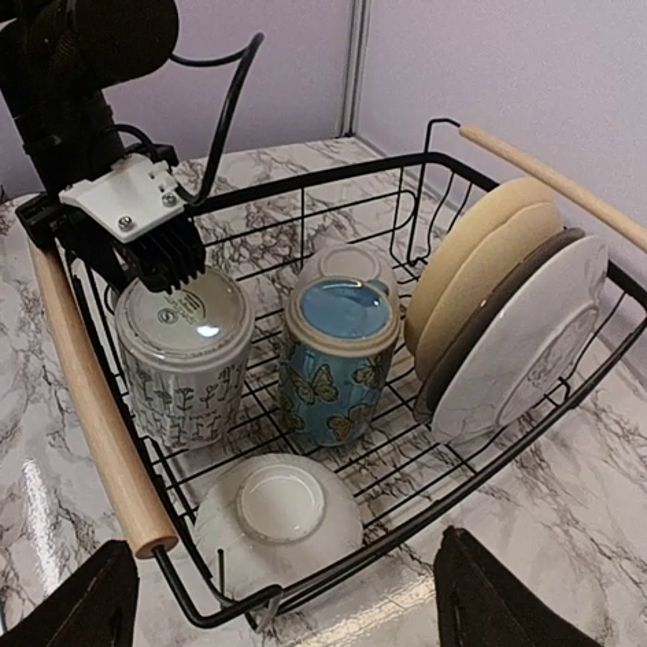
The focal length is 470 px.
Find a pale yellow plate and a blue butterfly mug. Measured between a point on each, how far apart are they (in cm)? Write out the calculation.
Pale yellow plate: pixel (509, 246), depth ≈ 31.1 cm
Blue butterfly mug: pixel (340, 332), depth ≈ 31.2 cm
Offset across the image ≈ 14.0 cm
Depth offset = 31.2 - 31.1 = 0.1 cm
Total distance = sqrt(offset across the image^2 + depth offset^2) = sqrt(14.0^2 + 0.1^2) = 14.0 cm
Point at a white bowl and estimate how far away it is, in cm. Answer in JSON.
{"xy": [280, 514], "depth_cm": 26.8}
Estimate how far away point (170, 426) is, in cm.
30.6
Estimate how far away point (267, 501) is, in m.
0.276
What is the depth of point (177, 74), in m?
0.775
